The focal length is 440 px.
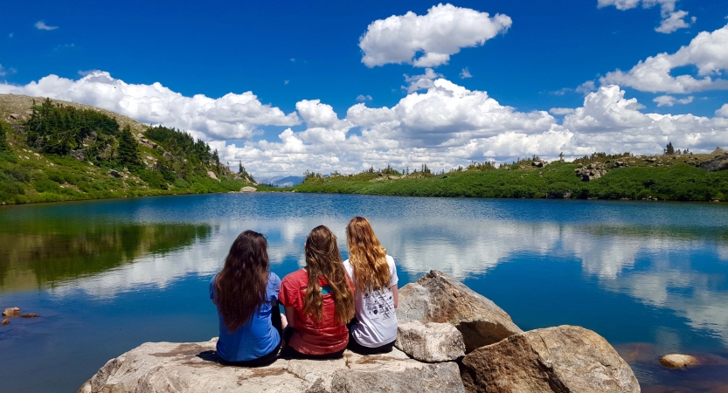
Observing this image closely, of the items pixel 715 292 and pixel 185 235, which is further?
pixel 185 235

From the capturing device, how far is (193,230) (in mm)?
31422

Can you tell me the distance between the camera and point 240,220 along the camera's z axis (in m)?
39.3

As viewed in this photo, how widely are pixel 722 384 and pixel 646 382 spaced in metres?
1.38

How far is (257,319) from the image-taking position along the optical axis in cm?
571

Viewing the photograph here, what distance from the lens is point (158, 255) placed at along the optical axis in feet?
70.5

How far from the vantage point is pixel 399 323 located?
762cm

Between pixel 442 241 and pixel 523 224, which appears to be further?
pixel 523 224

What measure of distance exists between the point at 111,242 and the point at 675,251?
3075 cm

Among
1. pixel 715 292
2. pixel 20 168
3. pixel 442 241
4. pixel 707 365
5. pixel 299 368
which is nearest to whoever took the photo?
pixel 299 368

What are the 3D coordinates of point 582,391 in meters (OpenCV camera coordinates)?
(3.09, 2.77, 6.22)

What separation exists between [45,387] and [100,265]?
39.3 feet

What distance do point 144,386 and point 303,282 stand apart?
2.31 m

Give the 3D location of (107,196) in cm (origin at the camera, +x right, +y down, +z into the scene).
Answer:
(-4345, -7, 7431)

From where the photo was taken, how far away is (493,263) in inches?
779

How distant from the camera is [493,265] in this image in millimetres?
19234

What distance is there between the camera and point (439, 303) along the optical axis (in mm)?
9055

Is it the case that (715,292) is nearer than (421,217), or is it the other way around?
(715,292)

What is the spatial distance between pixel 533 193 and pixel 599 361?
75.2 metres

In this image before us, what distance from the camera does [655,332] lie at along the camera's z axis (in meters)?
11.5

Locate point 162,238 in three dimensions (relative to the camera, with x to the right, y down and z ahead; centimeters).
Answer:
(-1234, 260, 2697)

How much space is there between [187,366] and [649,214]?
47.0 meters

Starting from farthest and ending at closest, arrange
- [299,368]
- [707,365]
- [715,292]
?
[715,292], [707,365], [299,368]
